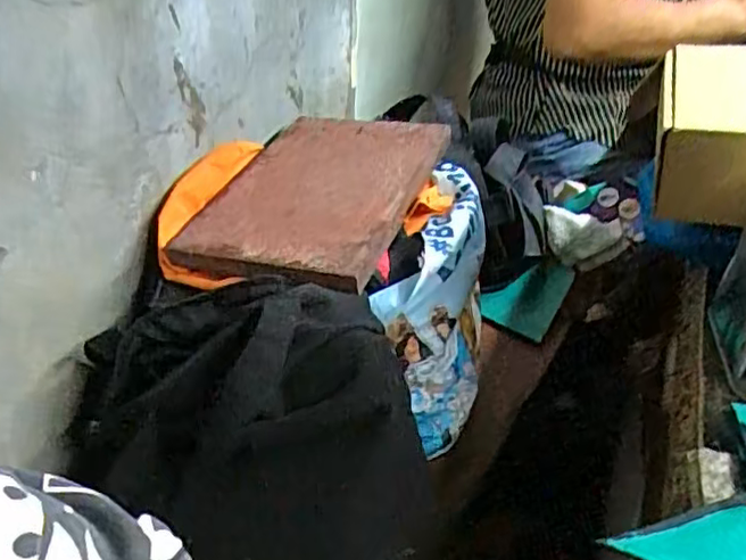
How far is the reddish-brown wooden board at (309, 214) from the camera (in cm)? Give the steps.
Edge pixels: (167, 257), (449, 131)
True span ≈ 29.8 cm
Span in pixels = √((449 − 167)² + (257 − 131)²) = 309 px
Focal length ≈ 710 px
Depth = focal length × true span / span in pixels = 710 × 29.8 / 309 = 68.5 cm
